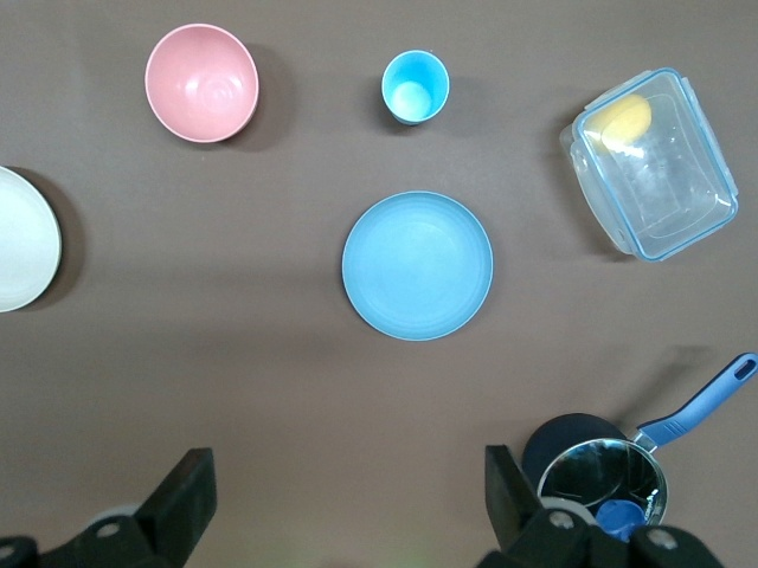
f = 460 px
(1) From a fixed spot the same distance from both, which of the blue plate at [417, 259] or the blue cup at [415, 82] would need less zoom to fill the frame?
Solution: the blue plate
(2) When carrying the blue cup past obstacles, does the arm need less clearance than with the blue plate at [417, 259]?
Solution: yes
(3) To push the pink bowl at [201, 76] off the nearer of the photo's left and right edges, which side of it do I poke, right or left?
Solution: right
(4) If the pink bowl at [201, 76] were slid sideways to the farther side edge of the photo, which edge would it reach, left or right?
Solution: right
